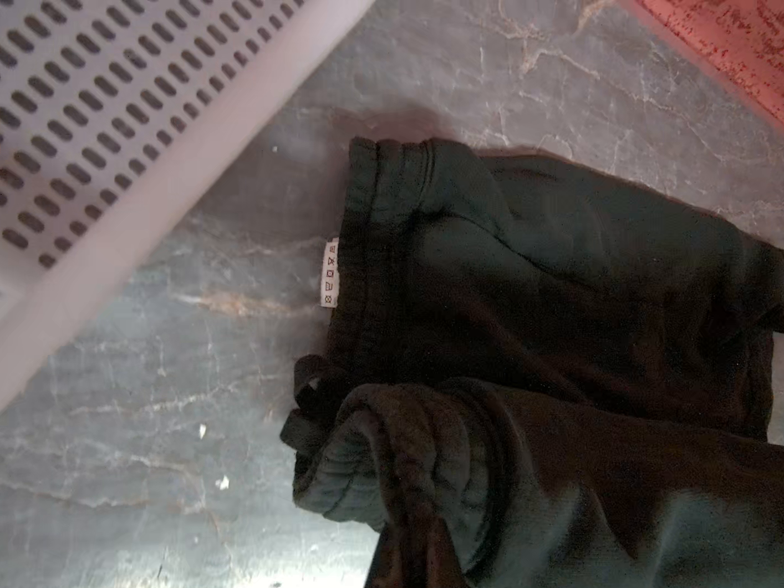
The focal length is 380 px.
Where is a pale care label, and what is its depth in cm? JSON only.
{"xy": [329, 273], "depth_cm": 21.9}
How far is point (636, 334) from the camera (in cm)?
29.0
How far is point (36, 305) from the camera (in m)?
0.094
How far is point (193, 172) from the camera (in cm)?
10.7
